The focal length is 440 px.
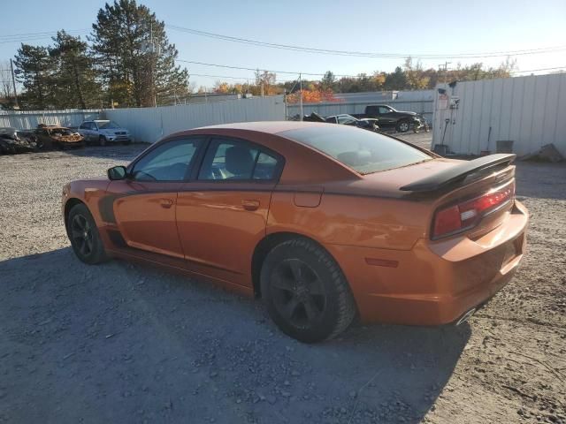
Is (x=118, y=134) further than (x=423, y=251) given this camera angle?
Yes

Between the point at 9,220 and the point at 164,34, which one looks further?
the point at 164,34

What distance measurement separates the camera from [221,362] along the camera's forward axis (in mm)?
2941

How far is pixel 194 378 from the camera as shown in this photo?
278 cm

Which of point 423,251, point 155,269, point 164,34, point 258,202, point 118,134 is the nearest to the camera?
point 423,251

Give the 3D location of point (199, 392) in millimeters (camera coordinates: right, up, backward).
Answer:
(-500, -1082, -2635)

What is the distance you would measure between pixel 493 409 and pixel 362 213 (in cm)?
128

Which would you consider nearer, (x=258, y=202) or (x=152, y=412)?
(x=152, y=412)

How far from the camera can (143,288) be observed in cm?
421

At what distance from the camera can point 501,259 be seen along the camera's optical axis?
2.79m

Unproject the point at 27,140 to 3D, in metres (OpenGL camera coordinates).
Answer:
(-14.83, 4.14, -25.61)

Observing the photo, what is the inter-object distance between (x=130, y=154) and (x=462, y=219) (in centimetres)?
2163

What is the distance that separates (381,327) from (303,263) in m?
0.90

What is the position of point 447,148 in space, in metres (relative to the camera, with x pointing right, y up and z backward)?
(5.68, 2.18, -15.16)

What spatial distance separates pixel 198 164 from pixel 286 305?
1407 millimetres

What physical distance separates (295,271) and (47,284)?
9.36 ft

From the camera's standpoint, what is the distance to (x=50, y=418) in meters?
2.47

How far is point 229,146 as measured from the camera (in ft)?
11.6

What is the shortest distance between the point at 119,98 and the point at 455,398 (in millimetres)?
55935

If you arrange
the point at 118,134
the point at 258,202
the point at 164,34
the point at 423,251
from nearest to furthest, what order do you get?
the point at 423,251
the point at 258,202
the point at 118,134
the point at 164,34

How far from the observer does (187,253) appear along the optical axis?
148 inches

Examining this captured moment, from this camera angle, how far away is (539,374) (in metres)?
2.65

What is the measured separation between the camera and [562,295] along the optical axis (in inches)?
141
